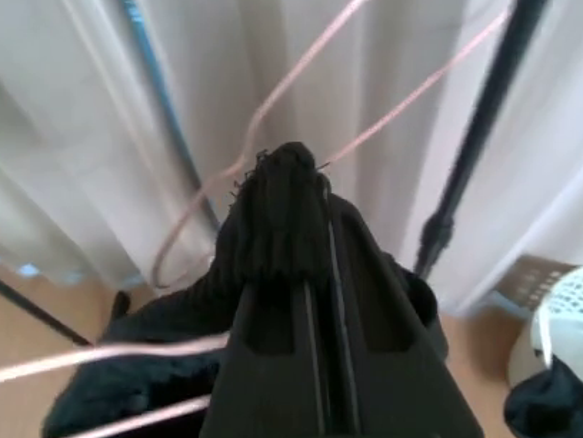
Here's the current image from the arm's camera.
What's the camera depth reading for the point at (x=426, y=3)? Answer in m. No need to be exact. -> Roughly 0.5 meters.
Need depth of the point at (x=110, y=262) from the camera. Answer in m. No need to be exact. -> Roughly 1.3 meters.
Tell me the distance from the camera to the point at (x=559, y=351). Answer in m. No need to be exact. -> Roughly 1.3 meters.
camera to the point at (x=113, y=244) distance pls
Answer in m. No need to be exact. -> Roughly 1.2 meters.
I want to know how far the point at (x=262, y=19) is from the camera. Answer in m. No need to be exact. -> Roughly 0.5 meters.
